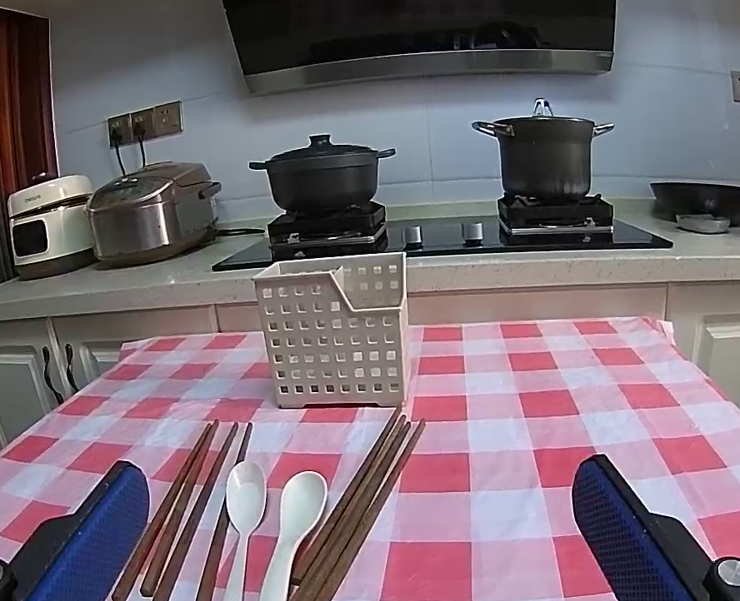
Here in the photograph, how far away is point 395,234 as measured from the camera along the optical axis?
3.382 ft

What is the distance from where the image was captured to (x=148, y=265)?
1048 millimetres

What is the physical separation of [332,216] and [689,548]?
953mm

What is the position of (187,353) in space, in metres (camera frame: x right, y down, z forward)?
(-0.282, 0.080, 0.760)

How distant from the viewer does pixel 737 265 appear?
2.205ft

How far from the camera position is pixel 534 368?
1.932 ft

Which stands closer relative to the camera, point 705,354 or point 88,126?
point 705,354

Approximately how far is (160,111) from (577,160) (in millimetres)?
1113

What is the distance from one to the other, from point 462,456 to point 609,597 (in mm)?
194

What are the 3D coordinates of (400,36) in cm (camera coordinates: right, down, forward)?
(7.2, -61.2, 107.9)

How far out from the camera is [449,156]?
1.274 meters

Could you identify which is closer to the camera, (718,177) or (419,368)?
(419,368)

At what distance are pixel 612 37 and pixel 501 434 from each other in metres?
1.038

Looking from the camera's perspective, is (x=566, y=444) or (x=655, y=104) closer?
(x=566, y=444)

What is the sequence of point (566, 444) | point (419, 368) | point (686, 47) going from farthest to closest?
point (686, 47), point (419, 368), point (566, 444)

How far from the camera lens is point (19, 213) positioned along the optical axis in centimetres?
105.4

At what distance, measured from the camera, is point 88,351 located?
2.928 feet

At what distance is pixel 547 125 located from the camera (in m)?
0.879

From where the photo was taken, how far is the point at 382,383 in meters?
0.521

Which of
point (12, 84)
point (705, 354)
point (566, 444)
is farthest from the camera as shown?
point (12, 84)

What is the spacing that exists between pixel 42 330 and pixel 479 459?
90.2cm

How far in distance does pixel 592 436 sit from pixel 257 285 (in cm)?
35.4

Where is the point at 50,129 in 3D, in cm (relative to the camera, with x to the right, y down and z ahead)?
(-102.5, -56.5, 136.4)
